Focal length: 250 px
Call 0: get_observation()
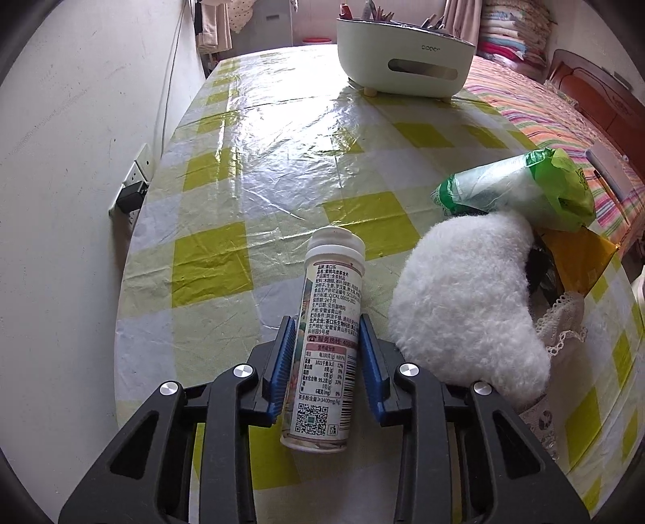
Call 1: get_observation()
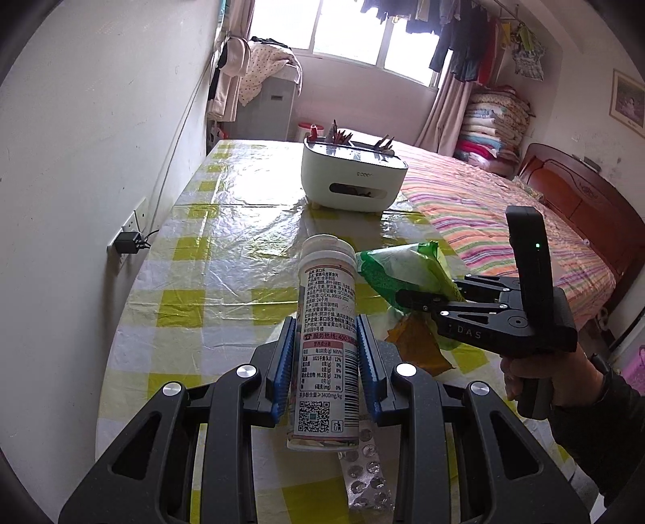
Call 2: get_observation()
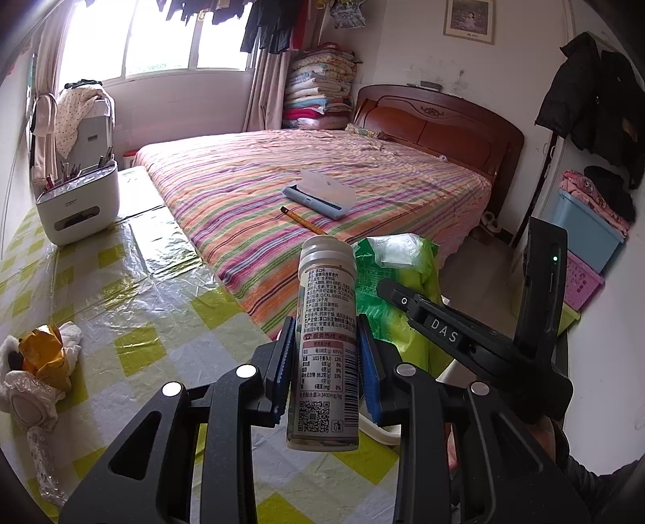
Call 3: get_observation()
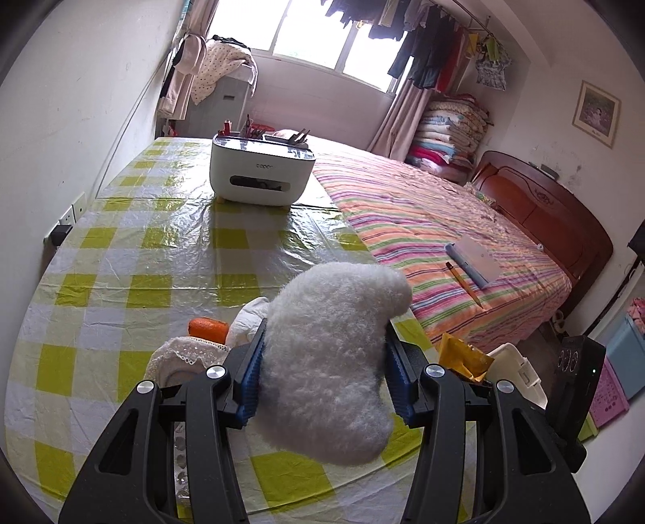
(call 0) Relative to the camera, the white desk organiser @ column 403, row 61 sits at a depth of 23.4cm.
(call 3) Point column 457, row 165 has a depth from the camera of 225.6cm.
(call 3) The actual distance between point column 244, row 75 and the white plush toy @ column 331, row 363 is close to 210.0cm.
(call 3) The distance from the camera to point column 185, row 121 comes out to 146.9cm.
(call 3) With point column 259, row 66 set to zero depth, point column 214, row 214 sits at -138.8cm.
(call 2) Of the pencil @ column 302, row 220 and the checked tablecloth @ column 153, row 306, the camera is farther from the pencil.
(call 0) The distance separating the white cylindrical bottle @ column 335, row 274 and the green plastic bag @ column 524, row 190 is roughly 10.4cm.
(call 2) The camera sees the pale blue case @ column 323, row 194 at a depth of 52.1cm.
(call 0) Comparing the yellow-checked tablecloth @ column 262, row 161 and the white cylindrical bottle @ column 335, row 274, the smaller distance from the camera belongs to the white cylindrical bottle.
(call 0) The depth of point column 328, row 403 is 8.3cm.
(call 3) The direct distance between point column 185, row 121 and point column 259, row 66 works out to 99.7cm.
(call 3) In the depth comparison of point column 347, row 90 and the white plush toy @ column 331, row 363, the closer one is the white plush toy @ column 331, row 363.
